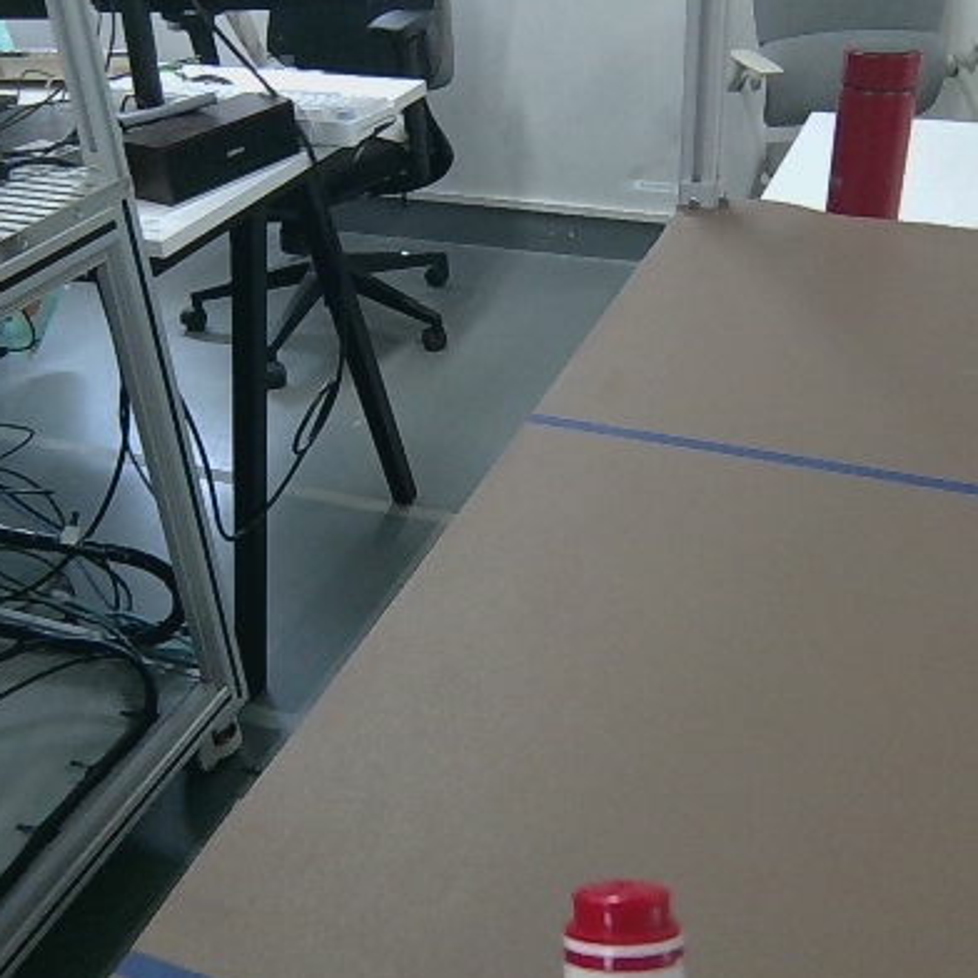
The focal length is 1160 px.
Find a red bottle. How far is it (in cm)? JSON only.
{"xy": [879, 81], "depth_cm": 95.2}
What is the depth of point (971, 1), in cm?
238.0
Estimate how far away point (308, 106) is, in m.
1.549
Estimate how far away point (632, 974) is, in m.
0.150
